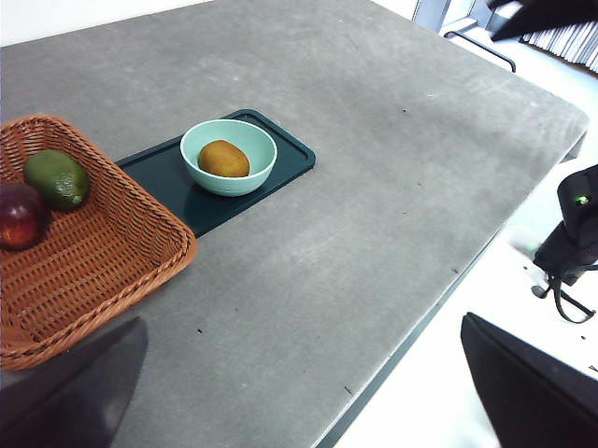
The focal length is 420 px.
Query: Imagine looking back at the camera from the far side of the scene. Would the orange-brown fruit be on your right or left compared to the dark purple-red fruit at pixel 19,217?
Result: Left.
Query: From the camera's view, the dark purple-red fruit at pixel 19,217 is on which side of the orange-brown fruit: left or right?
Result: Left.
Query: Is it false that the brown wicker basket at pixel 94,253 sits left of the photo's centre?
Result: No.
